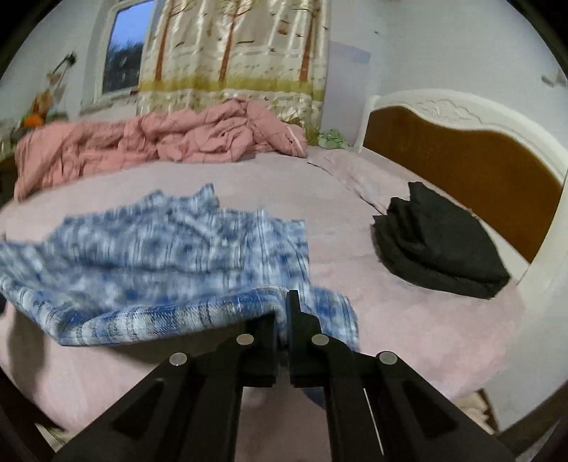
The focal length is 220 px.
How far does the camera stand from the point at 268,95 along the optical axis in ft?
3.560

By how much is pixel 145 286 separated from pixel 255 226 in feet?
0.692

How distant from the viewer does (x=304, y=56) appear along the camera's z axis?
0.928 meters

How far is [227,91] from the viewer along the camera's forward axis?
3.459 ft

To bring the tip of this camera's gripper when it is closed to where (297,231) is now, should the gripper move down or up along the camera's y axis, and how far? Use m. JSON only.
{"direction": "up", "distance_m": 0.050}

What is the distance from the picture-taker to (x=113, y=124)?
685 millimetres

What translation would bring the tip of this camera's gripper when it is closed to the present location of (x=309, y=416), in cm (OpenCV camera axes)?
(2.3, 12.8, 2.2)

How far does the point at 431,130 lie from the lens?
2.410 feet

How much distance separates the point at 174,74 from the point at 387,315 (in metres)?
1.544

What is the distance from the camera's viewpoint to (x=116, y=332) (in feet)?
0.338

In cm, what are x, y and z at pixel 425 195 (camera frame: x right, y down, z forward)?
(27.0, -8.1, 34.4)

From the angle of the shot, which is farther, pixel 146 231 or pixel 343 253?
pixel 343 253

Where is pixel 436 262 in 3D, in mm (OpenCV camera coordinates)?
(247, 39, 289)

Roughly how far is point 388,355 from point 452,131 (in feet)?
3.227

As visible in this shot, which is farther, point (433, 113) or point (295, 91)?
point (295, 91)

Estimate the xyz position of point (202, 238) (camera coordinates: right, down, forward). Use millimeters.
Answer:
(-135, -1, 349)

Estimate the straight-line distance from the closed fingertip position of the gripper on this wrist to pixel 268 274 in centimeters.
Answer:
17.0

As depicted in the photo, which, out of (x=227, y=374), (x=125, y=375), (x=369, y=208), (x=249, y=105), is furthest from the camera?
(x=249, y=105)

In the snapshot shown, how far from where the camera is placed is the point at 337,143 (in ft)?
4.317

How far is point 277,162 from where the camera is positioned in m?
0.881

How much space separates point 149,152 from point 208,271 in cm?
76.8

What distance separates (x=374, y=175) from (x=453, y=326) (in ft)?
1.723

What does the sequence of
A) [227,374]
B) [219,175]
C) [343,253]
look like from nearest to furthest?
[227,374] < [343,253] < [219,175]

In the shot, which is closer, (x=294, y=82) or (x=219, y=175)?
(x=219, y=175)

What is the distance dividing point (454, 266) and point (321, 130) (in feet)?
4.350

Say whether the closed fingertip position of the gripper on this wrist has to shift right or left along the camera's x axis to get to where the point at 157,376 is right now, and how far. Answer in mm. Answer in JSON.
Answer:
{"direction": "left", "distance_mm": 44}

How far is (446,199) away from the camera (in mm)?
353
